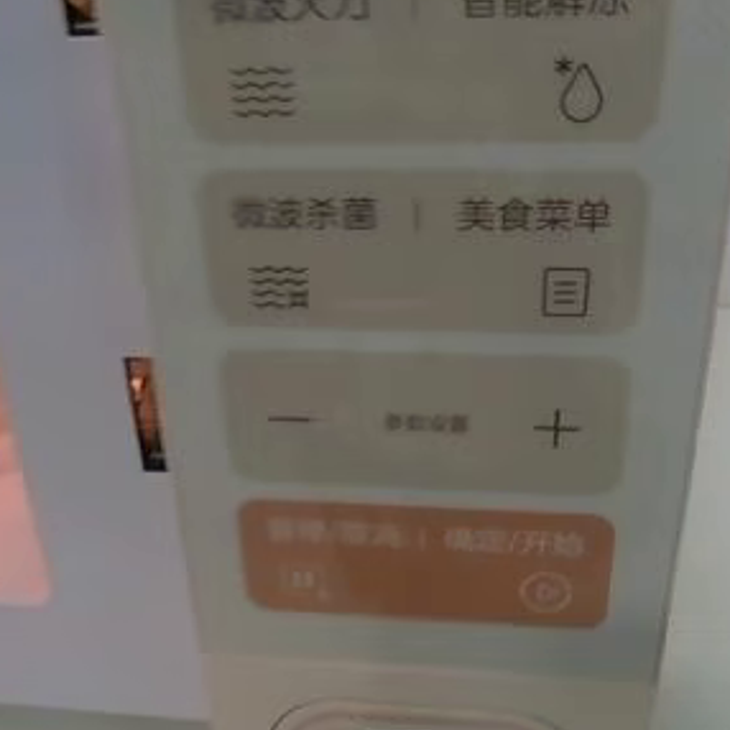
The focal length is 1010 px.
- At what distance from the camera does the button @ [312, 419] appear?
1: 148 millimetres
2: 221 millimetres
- 1
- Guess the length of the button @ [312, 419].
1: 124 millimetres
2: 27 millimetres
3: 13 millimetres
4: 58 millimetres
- 4
